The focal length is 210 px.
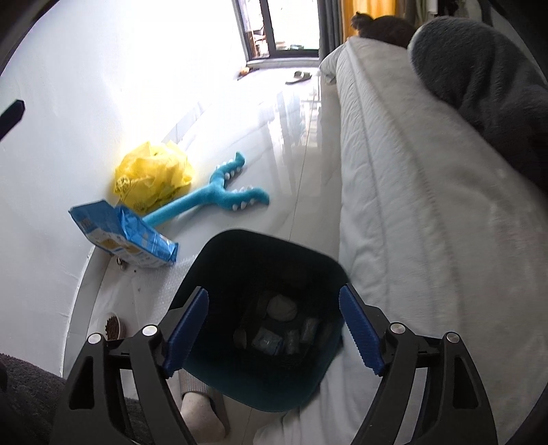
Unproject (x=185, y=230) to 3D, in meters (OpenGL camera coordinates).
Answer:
(-0.301, 0.001, -0.683)

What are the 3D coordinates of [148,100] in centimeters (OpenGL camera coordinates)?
(-59.5, 62.2, -72.4)

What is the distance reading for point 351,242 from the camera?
0.829 ft

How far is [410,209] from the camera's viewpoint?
0.139 m

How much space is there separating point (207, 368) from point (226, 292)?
16.2 cm

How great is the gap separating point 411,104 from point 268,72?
179.2cm

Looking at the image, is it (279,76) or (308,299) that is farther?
(279,76)

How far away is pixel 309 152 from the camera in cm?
80.2

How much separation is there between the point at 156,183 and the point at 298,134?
2.106ft

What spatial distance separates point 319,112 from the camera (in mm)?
973

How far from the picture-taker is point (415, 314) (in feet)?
0.340

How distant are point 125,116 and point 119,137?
9.8 centimetres

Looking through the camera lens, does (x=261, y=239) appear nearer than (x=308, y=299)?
Yes

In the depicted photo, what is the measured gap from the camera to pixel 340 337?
0.216 metres

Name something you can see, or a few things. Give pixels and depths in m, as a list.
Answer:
- torn blue packet (125, 236): 0.409 m
- bed (428, 223): 0.118 m
- crumpled yellow plastic bag (152, 175): 0.673 m
- blue plush toy (219, 193): 0.685 m
- dark bin (264, 315): 0.488 m

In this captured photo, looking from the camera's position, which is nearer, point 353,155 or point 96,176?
point 353,155

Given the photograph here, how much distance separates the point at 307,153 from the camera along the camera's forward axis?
80.0 cm

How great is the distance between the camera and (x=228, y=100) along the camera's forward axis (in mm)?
1216
